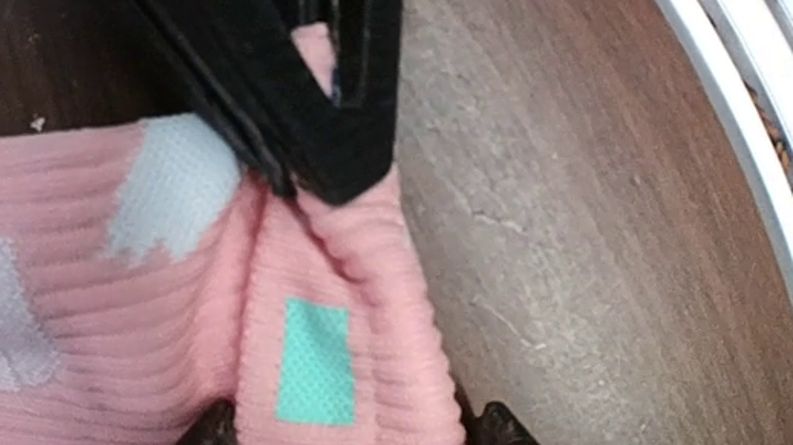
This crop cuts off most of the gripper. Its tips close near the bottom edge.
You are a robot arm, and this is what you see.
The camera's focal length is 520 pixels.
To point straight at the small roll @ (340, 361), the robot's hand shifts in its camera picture up.
